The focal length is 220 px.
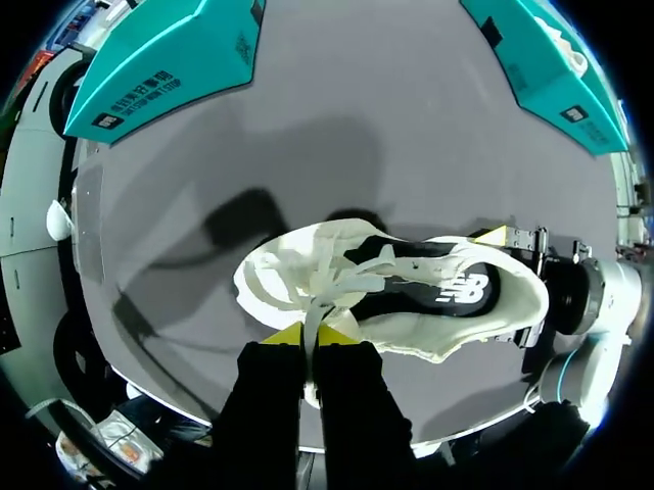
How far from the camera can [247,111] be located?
221 mm

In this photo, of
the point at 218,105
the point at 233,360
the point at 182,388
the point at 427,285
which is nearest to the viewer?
the point at 427,285

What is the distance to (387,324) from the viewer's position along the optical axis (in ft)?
0.61

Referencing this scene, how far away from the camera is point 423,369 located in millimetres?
234

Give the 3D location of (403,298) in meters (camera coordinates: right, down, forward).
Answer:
(0.079, 0.051, 0.188)

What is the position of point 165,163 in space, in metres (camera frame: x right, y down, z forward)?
(-0.229, -0.119, 0.244)

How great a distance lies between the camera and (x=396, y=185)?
0.21m

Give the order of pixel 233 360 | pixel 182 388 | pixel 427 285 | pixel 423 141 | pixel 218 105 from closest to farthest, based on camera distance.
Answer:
pixel 427 285
pixel 423 141
pixel 218 105
pixel 233 360
pixel 182 388

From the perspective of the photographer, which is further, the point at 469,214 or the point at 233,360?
the point at 233,360

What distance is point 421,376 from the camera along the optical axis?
0.23 metres

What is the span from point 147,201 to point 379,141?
1.116 ft

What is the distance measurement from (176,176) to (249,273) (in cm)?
19.0

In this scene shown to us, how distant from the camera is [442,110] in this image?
19.2 cm

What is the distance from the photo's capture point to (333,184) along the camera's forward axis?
22.1cm

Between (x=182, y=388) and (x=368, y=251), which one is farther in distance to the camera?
(x=182, y=388)

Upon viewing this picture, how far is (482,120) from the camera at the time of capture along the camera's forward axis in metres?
0.18

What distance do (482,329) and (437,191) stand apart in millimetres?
150

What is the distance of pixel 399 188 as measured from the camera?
21.3 cm

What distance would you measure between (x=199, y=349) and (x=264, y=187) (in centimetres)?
26.6

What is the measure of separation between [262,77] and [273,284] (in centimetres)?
25.8

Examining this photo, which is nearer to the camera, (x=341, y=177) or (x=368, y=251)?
(x=368, y=251)

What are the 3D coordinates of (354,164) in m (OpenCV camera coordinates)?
(0.036, -0.084, 0.216)

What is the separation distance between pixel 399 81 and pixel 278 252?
245mm
